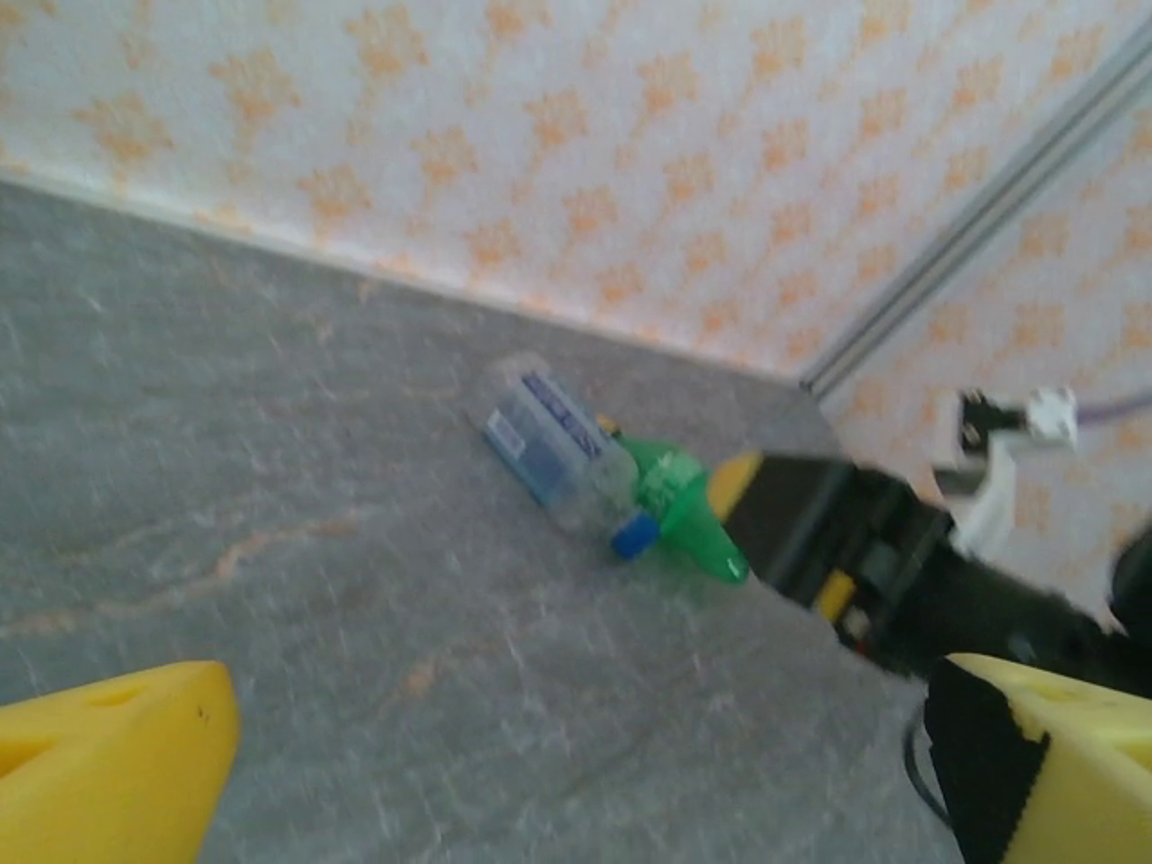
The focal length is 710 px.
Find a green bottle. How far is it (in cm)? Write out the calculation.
Pixel: (674, 477)
Opposite edges: (652, 441), (710, 575)
Apparent span = sqrt((710 - 652)^2 + (575 - 441)^2) = 146 px
Real span ≈ 10.5 cm
Depth = focal length * real span / apparent span = 710 * 10.5 / 146 = 51.1 cm
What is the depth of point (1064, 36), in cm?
64.0
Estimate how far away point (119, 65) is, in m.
0.455
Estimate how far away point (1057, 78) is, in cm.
67.1
